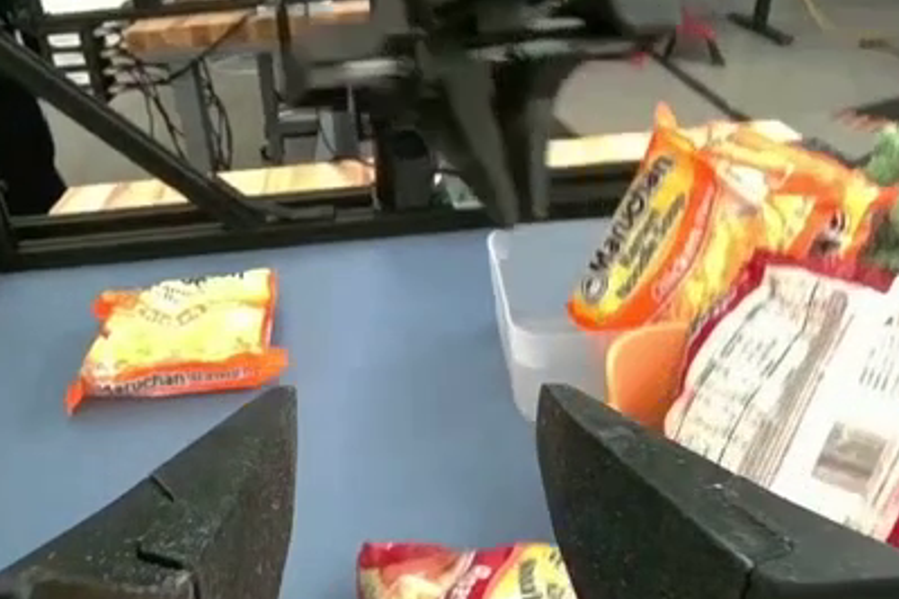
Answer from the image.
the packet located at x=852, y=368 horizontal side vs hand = Right
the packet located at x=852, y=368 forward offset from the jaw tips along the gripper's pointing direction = 6.5 inches
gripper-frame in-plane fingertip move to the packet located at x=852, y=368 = 7.2 inches right, then 2.8 inches down
